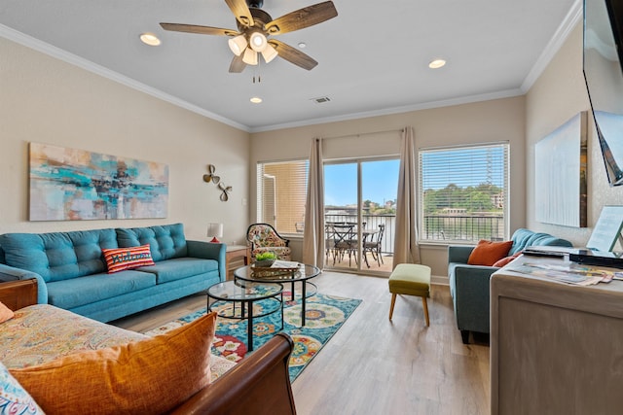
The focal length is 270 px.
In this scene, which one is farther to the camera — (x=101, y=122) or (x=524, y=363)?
(x=101, y=122)

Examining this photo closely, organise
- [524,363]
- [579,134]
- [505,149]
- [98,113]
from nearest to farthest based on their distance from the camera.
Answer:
[524,363] < [579,134] < [98,113] < [505,149]

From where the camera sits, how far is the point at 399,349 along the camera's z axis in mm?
2246

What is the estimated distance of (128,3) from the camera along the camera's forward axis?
7.08 feet

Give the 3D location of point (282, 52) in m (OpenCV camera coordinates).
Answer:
(-0.24, -1.30, 2.30)

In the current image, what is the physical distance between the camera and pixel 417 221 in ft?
14.2

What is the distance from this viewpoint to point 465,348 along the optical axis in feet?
7.45

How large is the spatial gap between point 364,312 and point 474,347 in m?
1.08

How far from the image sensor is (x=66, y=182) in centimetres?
291

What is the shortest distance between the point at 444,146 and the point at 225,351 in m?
3.93

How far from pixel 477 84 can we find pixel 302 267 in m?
3.25

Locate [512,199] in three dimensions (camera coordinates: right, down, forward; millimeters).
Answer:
(2785, -108, 3797)

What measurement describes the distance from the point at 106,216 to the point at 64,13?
2025 millimetres

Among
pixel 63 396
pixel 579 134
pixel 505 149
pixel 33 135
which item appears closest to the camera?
pixel 63 396

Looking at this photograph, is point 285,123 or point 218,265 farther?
point 285,123

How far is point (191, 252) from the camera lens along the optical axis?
150 inches

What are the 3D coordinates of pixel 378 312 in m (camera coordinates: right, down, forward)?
(0.74, 1.16, 3.03)

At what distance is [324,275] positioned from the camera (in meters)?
4.68

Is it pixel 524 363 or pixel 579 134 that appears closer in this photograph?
pixel 524 363

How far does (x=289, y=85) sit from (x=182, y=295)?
293 centimetres

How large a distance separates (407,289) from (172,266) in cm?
257

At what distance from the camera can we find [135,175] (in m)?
3.55

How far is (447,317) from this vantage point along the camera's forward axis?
2883 millimetres
